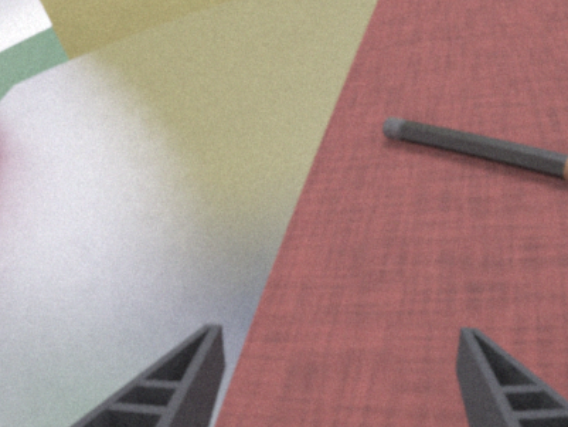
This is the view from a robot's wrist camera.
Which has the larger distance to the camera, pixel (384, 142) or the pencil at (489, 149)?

pixel (384, 142)

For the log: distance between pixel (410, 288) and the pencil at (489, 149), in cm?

7.1

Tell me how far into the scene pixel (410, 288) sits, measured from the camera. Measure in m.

0.182

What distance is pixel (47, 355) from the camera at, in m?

0.218

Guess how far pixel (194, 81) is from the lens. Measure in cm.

38.9

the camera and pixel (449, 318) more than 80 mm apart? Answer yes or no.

yes

